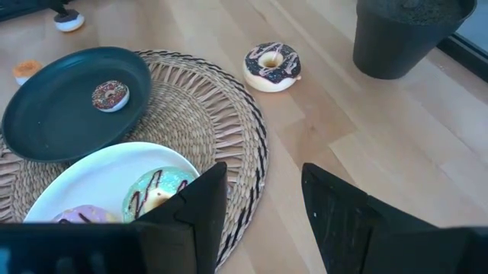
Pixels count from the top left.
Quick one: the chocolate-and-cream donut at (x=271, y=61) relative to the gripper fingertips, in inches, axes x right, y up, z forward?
[1.1, 4.9, 9.4]
